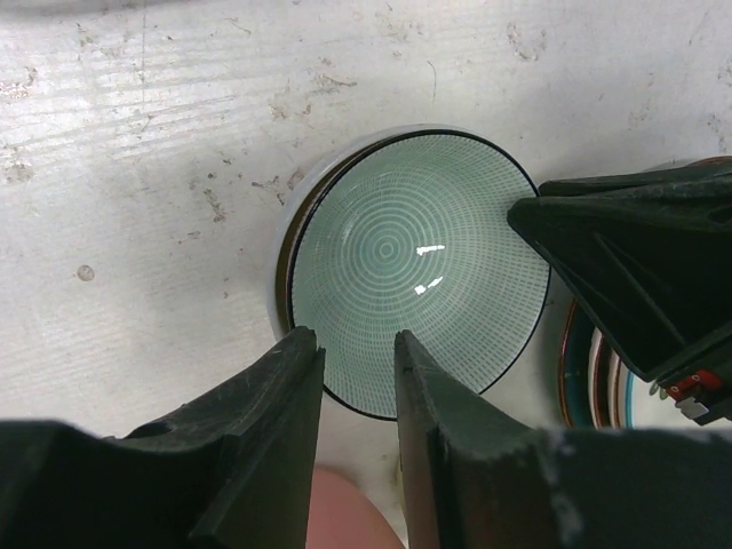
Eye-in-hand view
camera-to-spot at pixel <589, 413> distance: 26.9 cm.
the spot at pixel <454, 255> range from camera: 20.7 cm.
the mint-green bowl at <416, 263> depth value: 20.3 cm.
farther target (the pink mug at <341, 516>, the spot at pixel <273, 396>): The pink mug at <341, 516>.
camera range to the spot at pixel <475, 146>: 18.3 cm.
measured depth of the spot at pixel <522, 87>: 25.9 cm.
